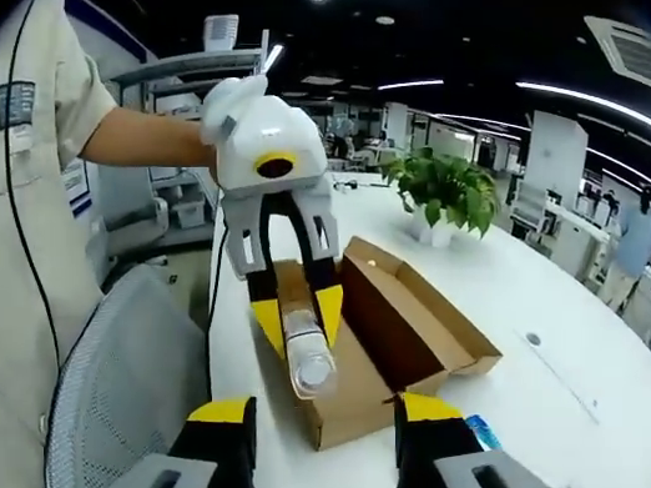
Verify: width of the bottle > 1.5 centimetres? yes
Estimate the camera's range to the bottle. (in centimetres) 15.1 centimetres
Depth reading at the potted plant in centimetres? 63.5 centimetres
